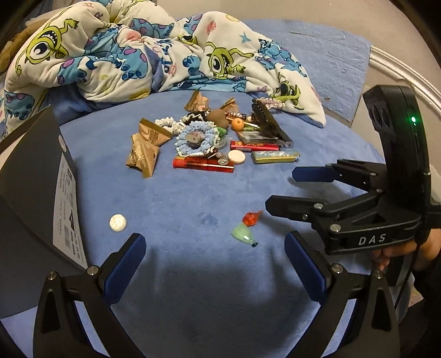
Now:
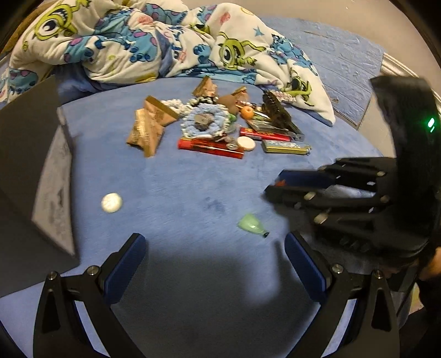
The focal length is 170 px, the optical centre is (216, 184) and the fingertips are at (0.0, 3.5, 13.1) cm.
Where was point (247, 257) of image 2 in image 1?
[239, 264]
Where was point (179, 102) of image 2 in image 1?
[171, 120]
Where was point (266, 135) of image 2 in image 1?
[255, 147]
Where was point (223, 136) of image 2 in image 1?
[214, 152]
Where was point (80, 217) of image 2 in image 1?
[90, 237]
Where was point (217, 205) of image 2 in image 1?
[210, 219]
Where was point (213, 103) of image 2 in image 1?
[204, 119]
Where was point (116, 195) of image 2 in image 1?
[120, 215]
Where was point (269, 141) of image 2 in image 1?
[258, 152]
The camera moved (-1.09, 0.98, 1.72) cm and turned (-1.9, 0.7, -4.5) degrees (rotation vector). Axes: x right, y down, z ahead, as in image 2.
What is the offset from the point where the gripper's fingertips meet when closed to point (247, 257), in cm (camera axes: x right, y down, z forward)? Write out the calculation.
Match in image 1: (239, 264)
Lens distortion: too large to triangulate
Depth ≈ 12.1 cm
Right of the camera ≈ 2.4 cm
Down from the camera ≈ 5.7 cm
Offset = (right, down, depth) - fingertips = (2.4, 5.7, 12.1) - (0.0, 3.5, 13.1) = (2.4, 2.2, -1.0) cm
Would closing now pinch that exact spot? no
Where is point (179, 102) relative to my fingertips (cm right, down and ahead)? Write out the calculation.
Match in image 1: (171, 120)
Lens distortion: too large to triangulate
Depth ≈ 26.9 cm
Right of the camera ≈ -6.5 cm
Down from the camera ≈ -14.4 cm
Offset = (right, down, depth) - fingertips = (-6.5, -14.4, 26.9) - (0.0, 3.5, 13.1) = (-6.5, -17.9, 13.8) cm
Would closing now pinch that exact spot? no
